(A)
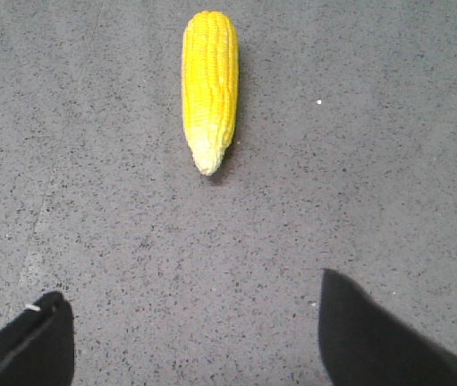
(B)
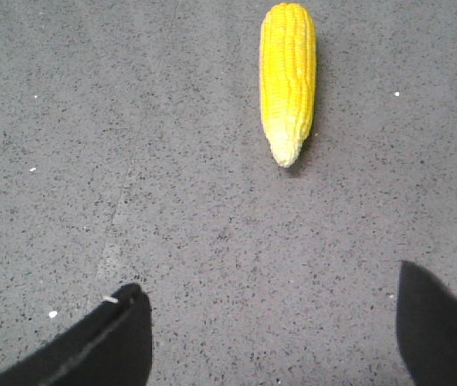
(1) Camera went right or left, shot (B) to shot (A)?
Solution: right
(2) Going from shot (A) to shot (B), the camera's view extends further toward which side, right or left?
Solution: left
